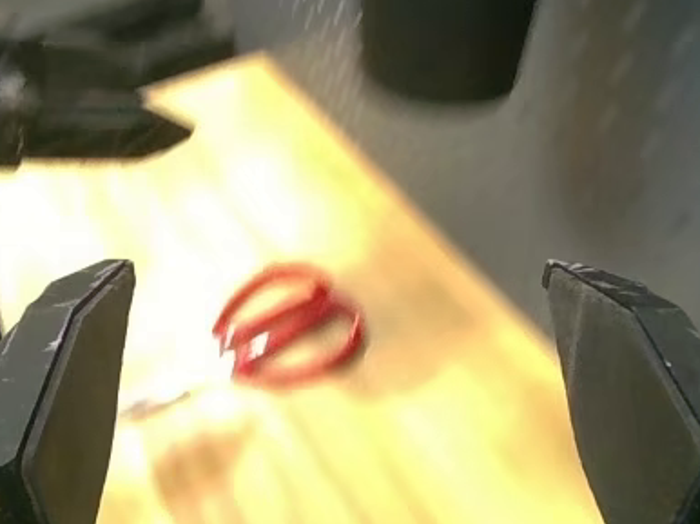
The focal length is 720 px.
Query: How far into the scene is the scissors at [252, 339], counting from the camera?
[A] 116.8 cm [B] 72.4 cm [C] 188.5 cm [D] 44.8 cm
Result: [D]
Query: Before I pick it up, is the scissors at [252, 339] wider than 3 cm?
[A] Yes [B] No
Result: [A]
